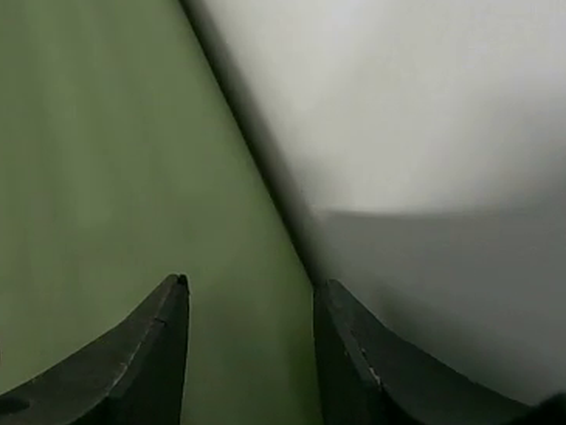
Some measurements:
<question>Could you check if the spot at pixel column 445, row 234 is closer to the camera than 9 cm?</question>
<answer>No</answer>
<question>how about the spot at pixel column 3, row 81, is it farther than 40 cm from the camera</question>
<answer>No</answer>
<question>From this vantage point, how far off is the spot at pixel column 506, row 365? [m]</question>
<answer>0.11 m</answer>
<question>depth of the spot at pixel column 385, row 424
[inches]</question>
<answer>3 in</answer>
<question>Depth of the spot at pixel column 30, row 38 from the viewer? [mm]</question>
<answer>209 mm</answer>
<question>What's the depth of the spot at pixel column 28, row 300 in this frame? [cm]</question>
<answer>15 cm</answer>
